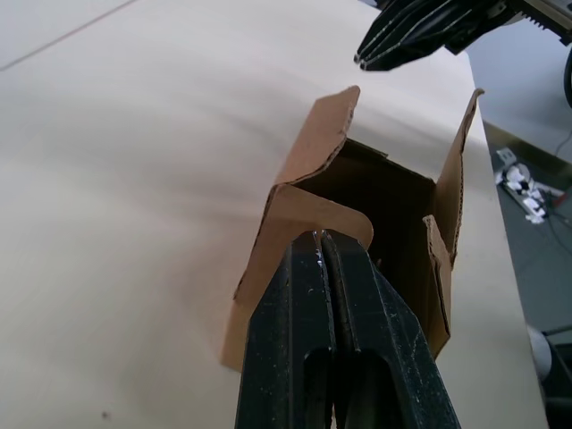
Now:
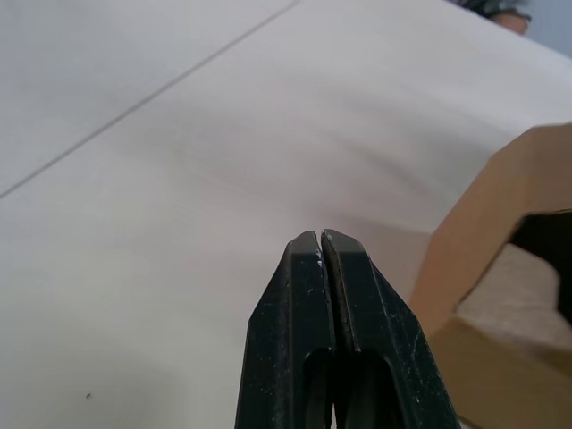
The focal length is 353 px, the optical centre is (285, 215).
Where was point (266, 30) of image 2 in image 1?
[128, 22]
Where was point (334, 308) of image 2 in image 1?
on the gripper
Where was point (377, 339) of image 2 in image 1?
on the gripper
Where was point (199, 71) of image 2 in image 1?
[40, 67]
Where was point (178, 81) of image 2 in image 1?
[10, 79]
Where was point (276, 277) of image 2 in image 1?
on the gripper
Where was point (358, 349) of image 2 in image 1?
on the gripper
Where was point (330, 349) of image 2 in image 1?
on the gripper
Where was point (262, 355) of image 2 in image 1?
on the gripper
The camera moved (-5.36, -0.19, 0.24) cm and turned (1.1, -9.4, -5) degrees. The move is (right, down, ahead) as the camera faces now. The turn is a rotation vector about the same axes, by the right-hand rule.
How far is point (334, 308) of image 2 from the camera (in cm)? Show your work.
Same point in image 1: it moves with the camera, so can't triangulate
Depth by eye ~ 6.6 cm
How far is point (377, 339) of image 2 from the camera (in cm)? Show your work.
Same point in image 1: it moves with the camera, so can't triangulate
Depth by eye ~ 5.8 cm
